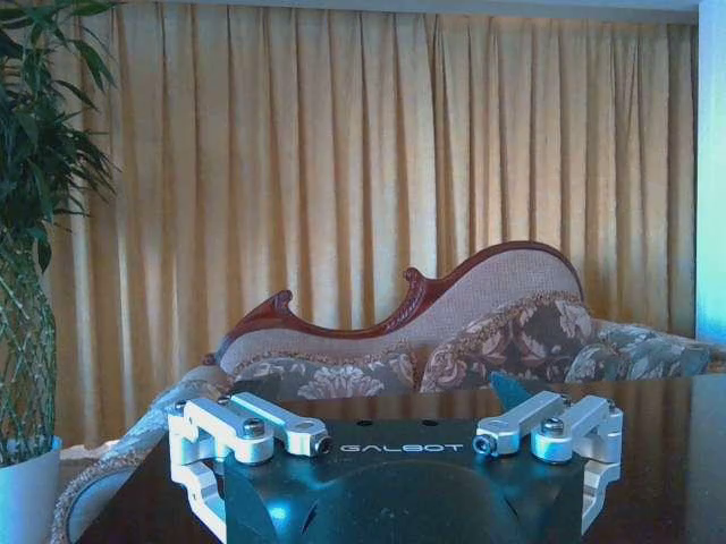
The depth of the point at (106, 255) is 2.30 m.
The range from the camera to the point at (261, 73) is 2.36 m.
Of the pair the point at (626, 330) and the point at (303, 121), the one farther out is the point at (303, 121).
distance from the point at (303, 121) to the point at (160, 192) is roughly 0.84 m
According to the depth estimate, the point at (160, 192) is 2.32 m from the camera.
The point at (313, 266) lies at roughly 2.44 m from the camera.
